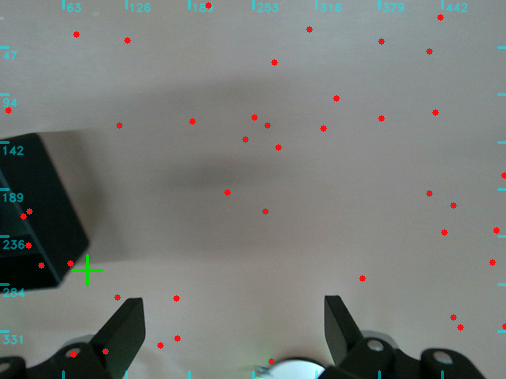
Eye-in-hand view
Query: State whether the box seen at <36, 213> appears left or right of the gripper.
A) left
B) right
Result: A
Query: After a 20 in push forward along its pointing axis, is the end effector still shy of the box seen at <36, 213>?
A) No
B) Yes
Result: A
